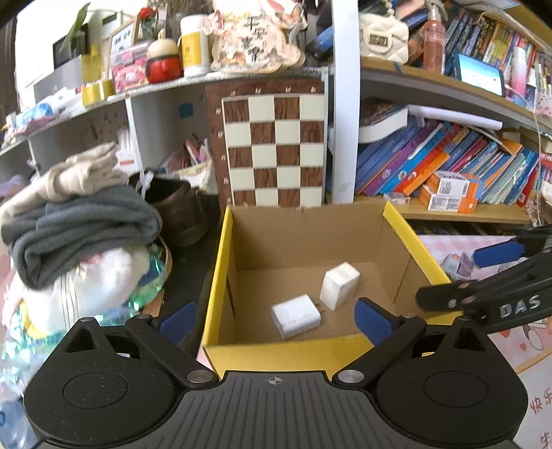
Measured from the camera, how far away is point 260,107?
11.20 inches

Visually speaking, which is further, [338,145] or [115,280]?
[338,145]

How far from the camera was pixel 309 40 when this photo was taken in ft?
1.31

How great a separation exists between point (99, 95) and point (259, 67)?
0.37m

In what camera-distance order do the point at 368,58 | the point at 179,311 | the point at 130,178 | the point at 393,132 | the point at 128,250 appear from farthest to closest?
1. the point at 393,132
2. the point at 130,178
3. the point at 368,58
4. the point at 128,250
5. the point at 179,311

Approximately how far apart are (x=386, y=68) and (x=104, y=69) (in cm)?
77.4

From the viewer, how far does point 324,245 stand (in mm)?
396

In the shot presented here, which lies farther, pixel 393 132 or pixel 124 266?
pixel 393 132

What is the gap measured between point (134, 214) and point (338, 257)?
313mm

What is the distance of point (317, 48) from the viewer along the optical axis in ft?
1.21

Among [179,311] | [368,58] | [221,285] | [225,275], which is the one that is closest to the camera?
[179,311]

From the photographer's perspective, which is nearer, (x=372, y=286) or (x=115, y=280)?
(x=115, y=280)

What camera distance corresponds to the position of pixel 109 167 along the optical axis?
294 millimetres

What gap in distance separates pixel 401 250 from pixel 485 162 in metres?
0.43

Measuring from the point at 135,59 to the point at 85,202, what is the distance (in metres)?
0.36

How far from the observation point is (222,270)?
260mm

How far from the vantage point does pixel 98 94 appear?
15.38 inches

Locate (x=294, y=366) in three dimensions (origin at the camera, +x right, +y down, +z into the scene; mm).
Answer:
(16, 110, 201)

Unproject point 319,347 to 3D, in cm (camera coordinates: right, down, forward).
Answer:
(3.3, 8.5, 18.6)

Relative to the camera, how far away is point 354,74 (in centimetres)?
32.9

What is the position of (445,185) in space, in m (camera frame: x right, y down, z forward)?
(0.362, -0.112, 0.456)

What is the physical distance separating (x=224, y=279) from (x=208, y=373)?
0.20 meters

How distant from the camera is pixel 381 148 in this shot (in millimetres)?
487
